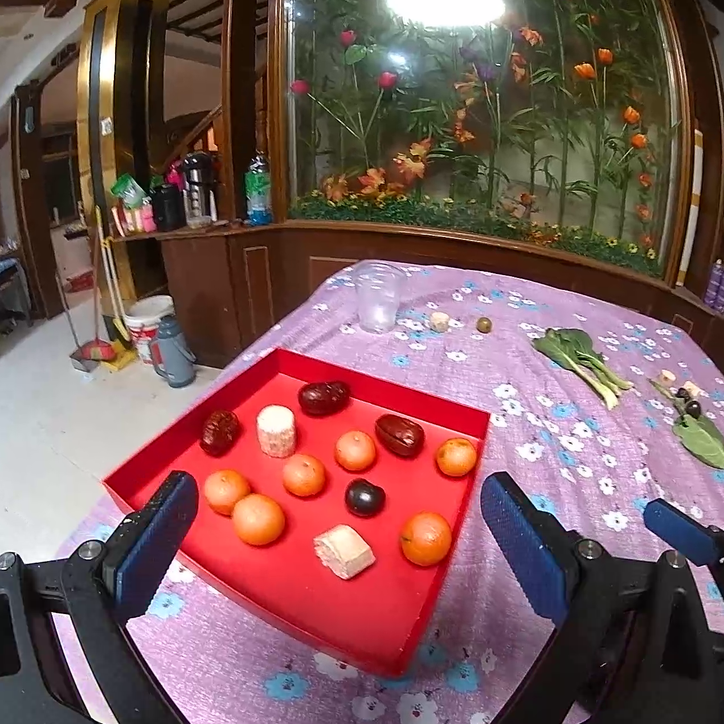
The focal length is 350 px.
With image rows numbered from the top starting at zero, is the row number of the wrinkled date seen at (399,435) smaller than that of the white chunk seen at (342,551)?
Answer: yes
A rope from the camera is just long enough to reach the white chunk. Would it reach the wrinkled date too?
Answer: no
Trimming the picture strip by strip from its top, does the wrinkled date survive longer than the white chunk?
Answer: no
